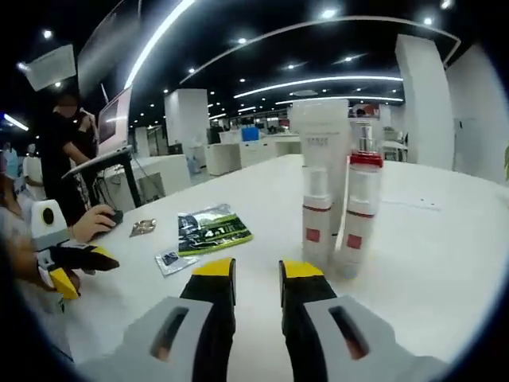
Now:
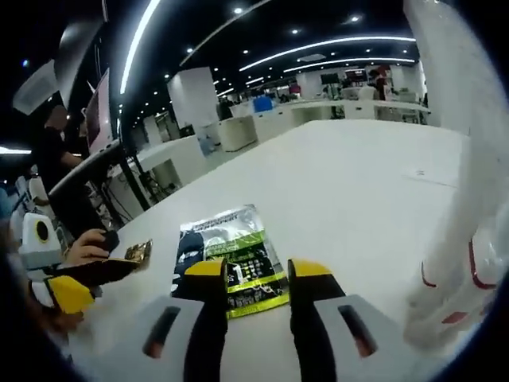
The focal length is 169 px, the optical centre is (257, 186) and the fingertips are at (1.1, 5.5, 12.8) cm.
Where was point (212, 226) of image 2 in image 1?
[204, 213]
